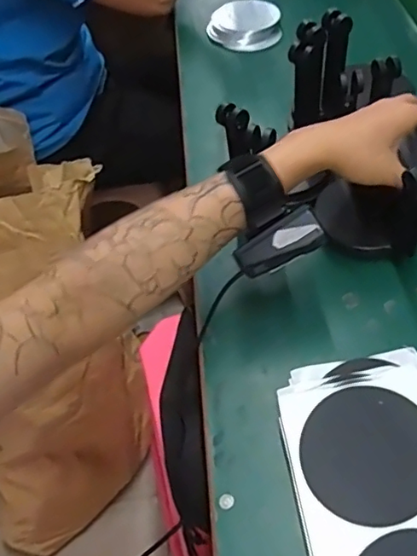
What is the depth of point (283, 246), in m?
0.41
